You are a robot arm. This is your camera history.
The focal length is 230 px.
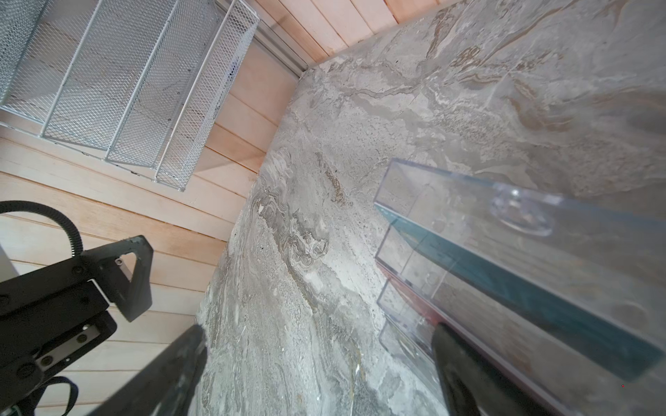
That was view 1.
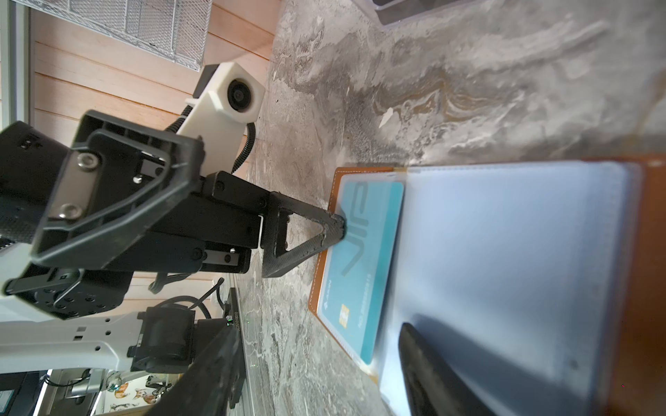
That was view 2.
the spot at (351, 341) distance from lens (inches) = 5.0
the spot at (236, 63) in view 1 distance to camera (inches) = 17.0
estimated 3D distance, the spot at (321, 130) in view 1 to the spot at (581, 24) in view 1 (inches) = 11.1
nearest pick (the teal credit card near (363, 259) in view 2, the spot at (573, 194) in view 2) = spot at (573, 194) in view 2
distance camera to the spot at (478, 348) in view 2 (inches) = 3.0
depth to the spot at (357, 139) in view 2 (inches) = 6.7
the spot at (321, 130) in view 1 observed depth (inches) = 15.0
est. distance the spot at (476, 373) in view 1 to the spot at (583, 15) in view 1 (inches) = 9.1
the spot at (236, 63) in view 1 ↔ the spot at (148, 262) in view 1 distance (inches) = 15.3
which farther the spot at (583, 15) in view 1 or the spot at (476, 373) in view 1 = spot at (583, 15) in view 1
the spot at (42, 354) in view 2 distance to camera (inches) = 11.1
